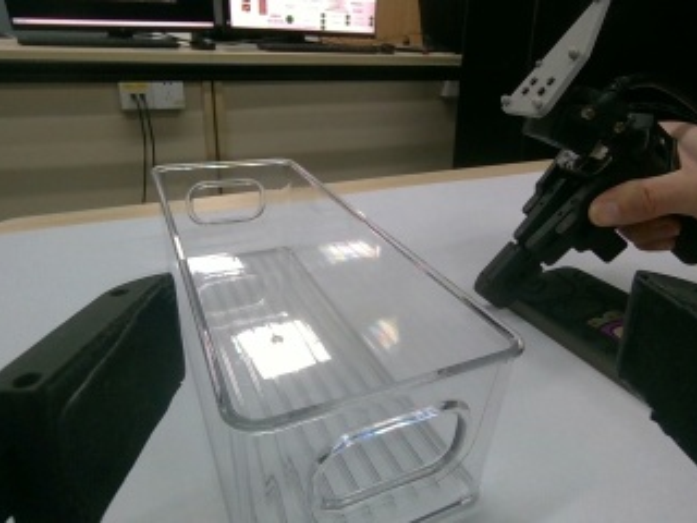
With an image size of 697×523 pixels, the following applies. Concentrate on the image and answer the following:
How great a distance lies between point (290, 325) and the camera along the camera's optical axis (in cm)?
29.0

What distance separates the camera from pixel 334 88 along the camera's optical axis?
5.609 ft

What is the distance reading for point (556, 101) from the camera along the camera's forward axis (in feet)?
0.853

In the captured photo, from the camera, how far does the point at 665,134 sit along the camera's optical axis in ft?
0.842

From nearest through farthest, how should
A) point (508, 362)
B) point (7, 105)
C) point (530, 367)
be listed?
point (508, 362) < point (530, 367) < point (7, 105)

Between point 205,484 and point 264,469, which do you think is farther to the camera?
point 205,484

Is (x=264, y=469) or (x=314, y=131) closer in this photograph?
(x=264, y=469)

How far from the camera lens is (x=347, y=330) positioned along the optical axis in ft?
0.934

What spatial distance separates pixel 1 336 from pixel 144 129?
1282 millimetres

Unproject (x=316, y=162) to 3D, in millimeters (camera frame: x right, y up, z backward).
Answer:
(-120, 376, -1795)

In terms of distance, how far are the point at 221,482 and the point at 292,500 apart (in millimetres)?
63

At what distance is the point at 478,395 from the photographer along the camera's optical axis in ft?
0.502

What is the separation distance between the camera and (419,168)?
207.0 cm

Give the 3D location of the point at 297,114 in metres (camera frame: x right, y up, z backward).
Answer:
(-0.181, 0.522, -1.676)

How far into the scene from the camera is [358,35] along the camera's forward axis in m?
1.980

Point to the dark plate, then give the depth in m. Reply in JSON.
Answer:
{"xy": [576, 312], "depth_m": 0.295}

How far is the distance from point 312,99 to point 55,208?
2.927 ft

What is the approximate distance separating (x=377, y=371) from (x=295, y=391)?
0.045m
